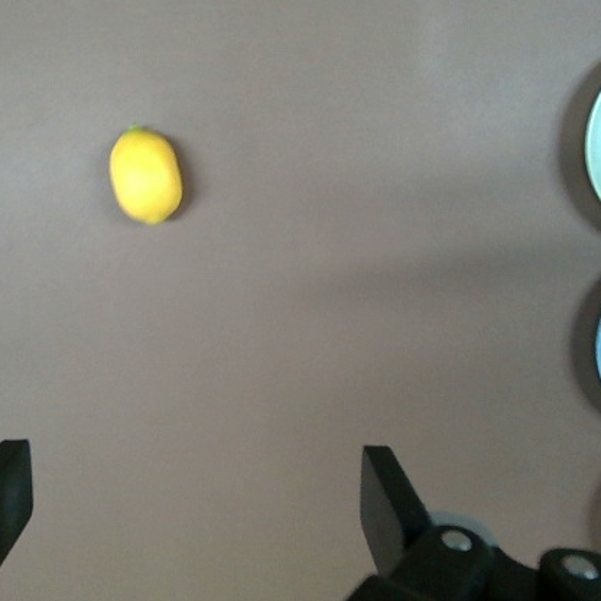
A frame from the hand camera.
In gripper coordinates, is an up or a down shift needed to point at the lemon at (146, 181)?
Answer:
up
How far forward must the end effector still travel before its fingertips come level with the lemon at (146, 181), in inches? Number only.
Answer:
13.5
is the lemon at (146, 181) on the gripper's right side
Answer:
no
